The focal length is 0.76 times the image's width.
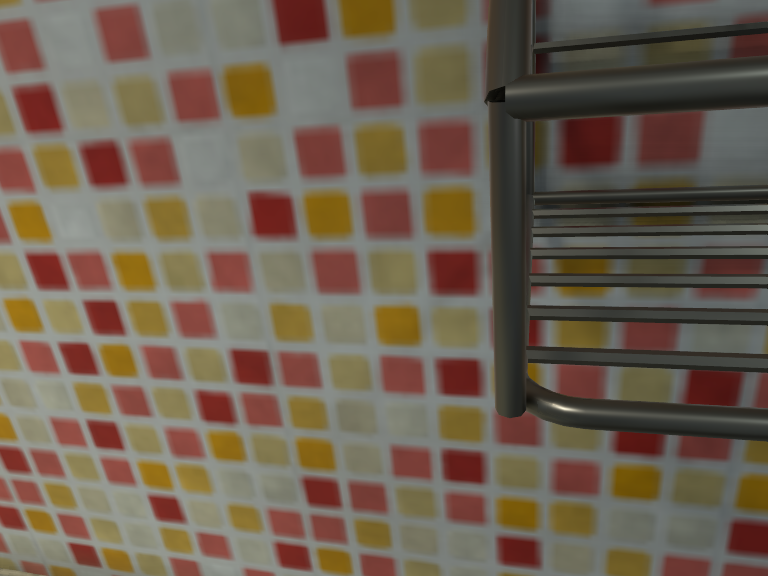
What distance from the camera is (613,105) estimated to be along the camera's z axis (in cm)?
7.4

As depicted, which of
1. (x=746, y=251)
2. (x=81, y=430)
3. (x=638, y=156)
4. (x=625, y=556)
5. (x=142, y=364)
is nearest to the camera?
(x=746, y=251)

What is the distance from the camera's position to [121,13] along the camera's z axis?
0.226m

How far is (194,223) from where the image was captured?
25.8cm

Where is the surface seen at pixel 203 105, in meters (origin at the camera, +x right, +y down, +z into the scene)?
(-0.072, -0.073, 0.234)

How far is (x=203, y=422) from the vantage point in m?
0.307

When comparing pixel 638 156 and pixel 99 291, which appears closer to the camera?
pixel 638 156

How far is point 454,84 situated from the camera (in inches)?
8.18

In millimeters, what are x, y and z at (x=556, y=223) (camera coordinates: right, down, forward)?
(65, -24, 220)

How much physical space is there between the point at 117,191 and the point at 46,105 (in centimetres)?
4.5

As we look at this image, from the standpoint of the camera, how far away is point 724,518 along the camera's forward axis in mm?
255

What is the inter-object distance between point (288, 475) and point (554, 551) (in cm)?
13.8

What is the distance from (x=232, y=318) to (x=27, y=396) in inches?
5.91

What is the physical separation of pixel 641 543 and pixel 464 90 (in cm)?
21.9

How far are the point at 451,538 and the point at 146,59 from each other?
0.858 ft

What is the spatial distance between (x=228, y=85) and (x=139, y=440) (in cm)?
20.4

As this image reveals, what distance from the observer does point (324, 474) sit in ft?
0.989

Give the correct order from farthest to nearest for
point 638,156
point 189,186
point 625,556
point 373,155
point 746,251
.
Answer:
point 625,556 > point 189,186 > point 373,155 > point 638,156 > point 746,251

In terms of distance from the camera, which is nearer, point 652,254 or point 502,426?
point 652,254

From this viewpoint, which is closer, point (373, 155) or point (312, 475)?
point (373, 155)

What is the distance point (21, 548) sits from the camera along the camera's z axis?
39.7 cm

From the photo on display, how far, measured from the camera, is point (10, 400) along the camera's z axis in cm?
33.6

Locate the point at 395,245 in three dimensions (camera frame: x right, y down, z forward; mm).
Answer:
(5, -17, 239)
